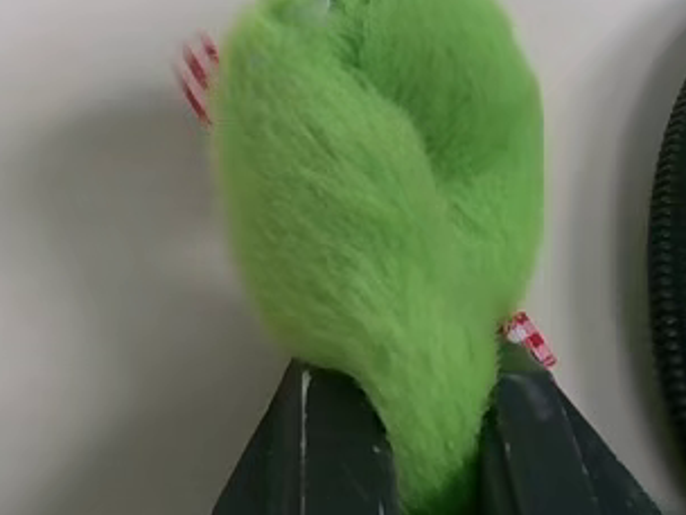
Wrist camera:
Prompt: Straight-line distance, point [258, 82] to point [436, 152] in cm? Just the number.
Response: 2.0

Prompt: Assess if point [590, 64] is at a larger distance from the camera than point [470, 407].
Response: Yep

Prompt: Tell me the distance from the camera to point [346, 387]. Report lengths in cm. Just the number.
Response: 7.6

Prompt: What depth does the camera see point [323, 285] at in cm? Just the number.
Response: 7.5

Prompt: How far away from the viewer does point [258, 82] sit in cm? Just the number.
Response: 7.9

Prompt: Give the depth of point [436, 152] relative to the camera. Report lengths in cm. Just the number.
Response: 8.8

